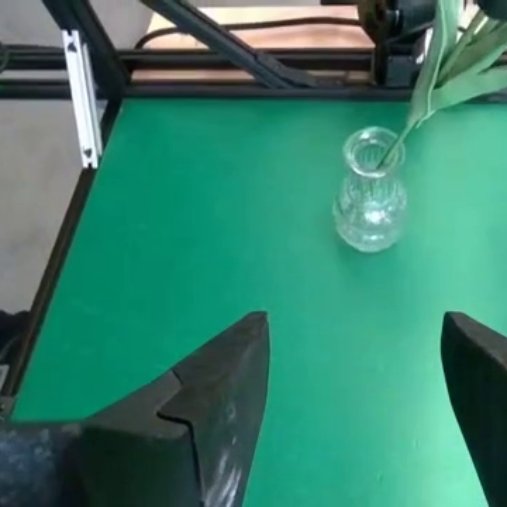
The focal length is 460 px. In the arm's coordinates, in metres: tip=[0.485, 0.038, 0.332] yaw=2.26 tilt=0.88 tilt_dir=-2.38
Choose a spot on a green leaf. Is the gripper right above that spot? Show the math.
Green leaf: pixel (495, 82)
Spot straight below the gripper: (361, 462)
Error right in the image ≈ 0.088 m
Error up in the image ≈ 0.184 m
Image right, in the arm's axes = (cos(yaw), sin(yaw)) = (cos(2.26), sin(2.26)) = (-0.636, 0.772)
Image up, in the arm's axes = (-sin(yaw), cos(yaw)) = (-0.772, -0.636)
Move = error right · image right + error up · image up = 0.088 · (-0.636, 0.772) + 0.184 · (-0.772, -0.636) = (-0.198, -0.049) m
Target = tip + move = (0.485, 0.038) + (-0.198, -0.049) = (0.287, -0.011) m
Distance to move = √((-0.198)² + (-0.049)²) = 0.204 m
Lined up (within 0.02 m)? 0.204 ≥ 0.02, so no
